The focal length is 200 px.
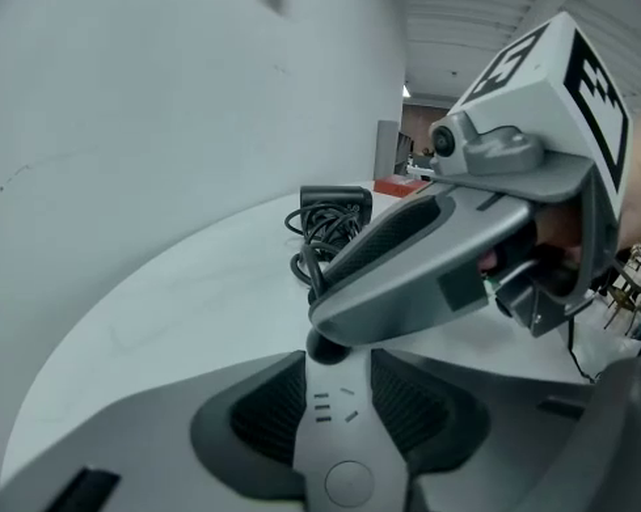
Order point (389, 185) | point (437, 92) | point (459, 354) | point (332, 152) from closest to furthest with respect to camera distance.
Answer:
point (459, 354)
point (389, 185)
point (332, 152)
point (437, 92)

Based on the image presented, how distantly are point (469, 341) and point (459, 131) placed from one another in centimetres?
17.3

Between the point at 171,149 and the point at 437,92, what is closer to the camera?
the point at 171,149

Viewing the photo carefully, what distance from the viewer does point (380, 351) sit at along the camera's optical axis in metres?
0.09

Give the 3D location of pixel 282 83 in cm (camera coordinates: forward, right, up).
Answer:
(38.7, -9.7, 41.9)

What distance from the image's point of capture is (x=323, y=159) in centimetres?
65.8

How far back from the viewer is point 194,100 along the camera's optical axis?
0.25 metres

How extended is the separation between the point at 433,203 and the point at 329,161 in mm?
672

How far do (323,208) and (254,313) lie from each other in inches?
6.67

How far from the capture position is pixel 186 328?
165mm

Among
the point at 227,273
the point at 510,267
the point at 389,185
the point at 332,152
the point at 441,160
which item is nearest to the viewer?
the point at 510,267

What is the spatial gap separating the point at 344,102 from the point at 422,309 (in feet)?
2.80

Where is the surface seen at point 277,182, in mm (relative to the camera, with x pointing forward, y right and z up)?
(494, -114, 191)

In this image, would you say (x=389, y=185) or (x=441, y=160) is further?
(x=389, y=185)

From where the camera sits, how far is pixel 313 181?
2.129 ft

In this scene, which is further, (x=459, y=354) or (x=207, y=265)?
(x=207, y=265)

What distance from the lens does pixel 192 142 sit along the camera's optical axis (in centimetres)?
27.4

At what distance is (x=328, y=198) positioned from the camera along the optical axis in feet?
0.97

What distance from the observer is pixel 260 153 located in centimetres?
41.4

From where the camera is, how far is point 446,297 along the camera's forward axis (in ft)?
0.25

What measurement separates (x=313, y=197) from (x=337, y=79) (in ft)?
2.00

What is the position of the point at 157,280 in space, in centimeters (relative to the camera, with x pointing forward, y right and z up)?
(21.8, -21.2, -3.2)

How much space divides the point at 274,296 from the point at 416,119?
622.2 centimetres
